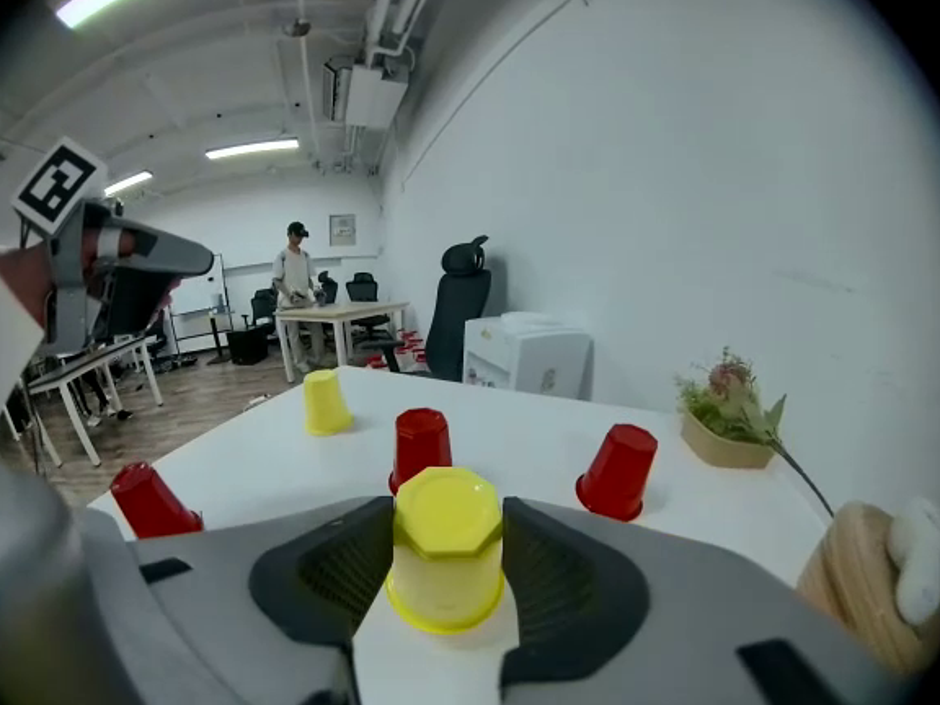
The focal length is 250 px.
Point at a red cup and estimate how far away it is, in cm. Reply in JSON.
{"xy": [421, 431], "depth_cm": 21.2}
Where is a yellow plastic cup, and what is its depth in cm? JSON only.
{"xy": [446, 573], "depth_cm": 8.6}
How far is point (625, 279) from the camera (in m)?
0.556
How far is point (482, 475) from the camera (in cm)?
26.4
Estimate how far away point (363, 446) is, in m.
0.307
